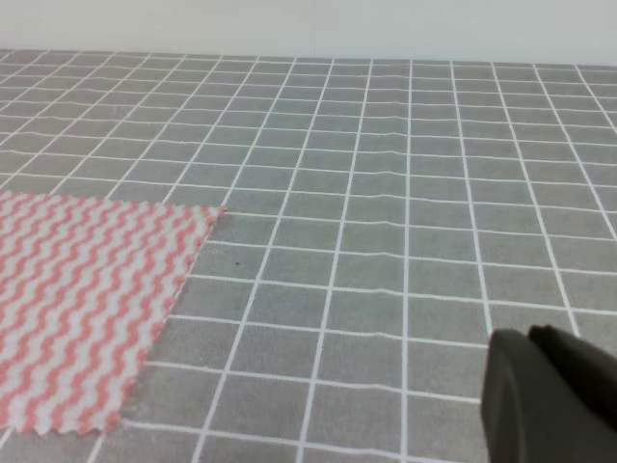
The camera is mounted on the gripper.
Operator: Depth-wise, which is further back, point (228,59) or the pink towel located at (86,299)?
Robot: point (228,59)
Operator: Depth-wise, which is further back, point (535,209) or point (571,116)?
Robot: point (571,116)
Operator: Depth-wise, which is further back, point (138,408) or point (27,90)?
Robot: point (27,90)
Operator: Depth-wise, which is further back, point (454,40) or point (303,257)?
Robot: point (454,40)
